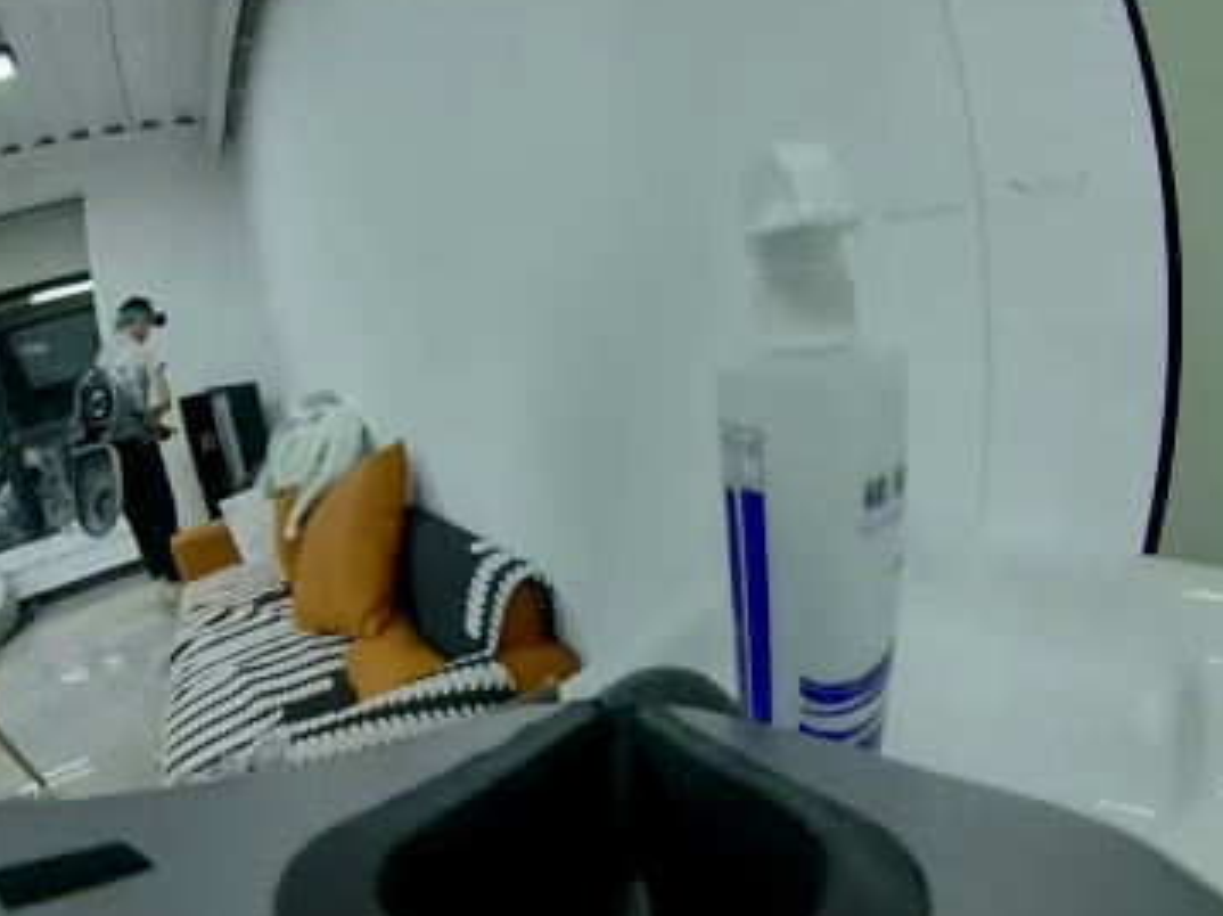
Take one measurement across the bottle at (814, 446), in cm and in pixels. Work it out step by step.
Real span ~ 5.2 cm
Edges: (719, 446), (907, 446)
Span in pixels = 907 - 719 = 188 px
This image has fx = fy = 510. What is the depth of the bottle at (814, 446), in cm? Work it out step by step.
Depth = focal length * real span / span in pixels = 510 * 5.2 / 188 = 14.1 cm
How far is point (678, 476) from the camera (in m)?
0.459
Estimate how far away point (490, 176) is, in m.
0.550
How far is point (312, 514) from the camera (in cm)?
110.9
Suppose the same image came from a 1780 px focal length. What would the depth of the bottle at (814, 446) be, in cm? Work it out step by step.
Depth = focal length * real span / span in pixels = 1780 * 5.2 / 188 = 49.2 cm
